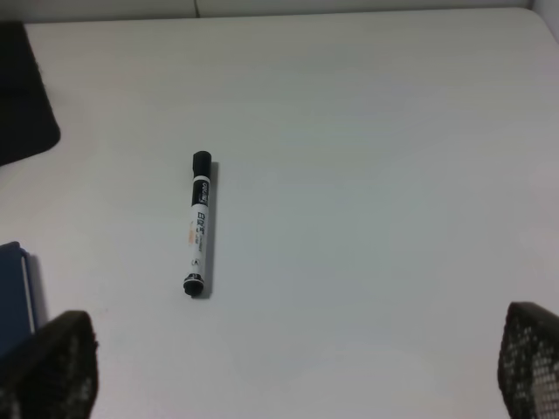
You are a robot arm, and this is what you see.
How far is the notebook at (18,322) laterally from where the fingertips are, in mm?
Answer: 188 mm to the left.
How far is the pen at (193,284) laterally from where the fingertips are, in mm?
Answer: 67 mm to the left.
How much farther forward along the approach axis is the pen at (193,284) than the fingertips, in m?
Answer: Approximately 0.247 m.
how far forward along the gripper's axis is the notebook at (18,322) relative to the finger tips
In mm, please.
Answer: Approximately 222 mm.
